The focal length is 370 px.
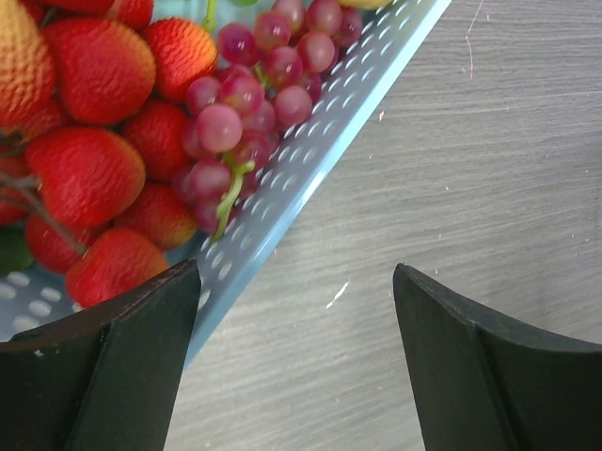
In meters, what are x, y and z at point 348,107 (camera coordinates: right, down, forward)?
(0.018, -0.047, 0.145)

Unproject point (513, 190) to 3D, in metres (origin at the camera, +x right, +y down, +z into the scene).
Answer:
(0.170, -0.030, 0.294)

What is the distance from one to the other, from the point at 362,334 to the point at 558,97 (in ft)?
0.81

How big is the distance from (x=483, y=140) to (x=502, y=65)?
0.06 meters

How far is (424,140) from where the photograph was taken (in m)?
0.26

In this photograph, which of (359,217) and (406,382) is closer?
(359,217)

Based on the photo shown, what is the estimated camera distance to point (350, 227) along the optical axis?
0.25m

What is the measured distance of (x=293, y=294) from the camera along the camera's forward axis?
239 mm

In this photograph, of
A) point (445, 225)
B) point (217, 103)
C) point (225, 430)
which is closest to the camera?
point (217, 103)

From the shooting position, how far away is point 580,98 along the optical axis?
30.4cm

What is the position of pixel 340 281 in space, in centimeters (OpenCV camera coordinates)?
(2.7, 3.7, 25.0)

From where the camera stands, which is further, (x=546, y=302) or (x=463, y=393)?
(x=546, y=302)

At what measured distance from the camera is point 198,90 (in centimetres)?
15.6

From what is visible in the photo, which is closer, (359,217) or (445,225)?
(359,217)

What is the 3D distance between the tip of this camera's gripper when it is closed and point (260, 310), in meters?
0.09

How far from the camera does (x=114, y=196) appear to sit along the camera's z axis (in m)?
0.14

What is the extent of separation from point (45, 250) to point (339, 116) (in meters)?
0.13

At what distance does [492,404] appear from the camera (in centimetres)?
7.4

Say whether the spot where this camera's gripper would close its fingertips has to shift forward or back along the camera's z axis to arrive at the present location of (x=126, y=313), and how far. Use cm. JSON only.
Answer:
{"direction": "back", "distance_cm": 5.9}

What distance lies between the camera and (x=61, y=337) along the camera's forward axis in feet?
0.23

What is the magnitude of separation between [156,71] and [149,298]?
0.326ft

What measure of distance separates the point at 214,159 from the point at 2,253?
0.328ft

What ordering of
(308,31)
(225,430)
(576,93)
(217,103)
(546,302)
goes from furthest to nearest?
(546,302), (576,93), (225,430), (308,31), (217,103)

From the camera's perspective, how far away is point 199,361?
0.22 m

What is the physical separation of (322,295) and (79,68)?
182 mm

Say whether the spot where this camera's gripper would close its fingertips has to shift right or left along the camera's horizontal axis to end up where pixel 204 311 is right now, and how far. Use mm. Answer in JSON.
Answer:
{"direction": "left", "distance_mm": 32}

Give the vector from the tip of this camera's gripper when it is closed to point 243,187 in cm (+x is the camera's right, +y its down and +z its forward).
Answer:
(-2.4, -3.5, 1.3)
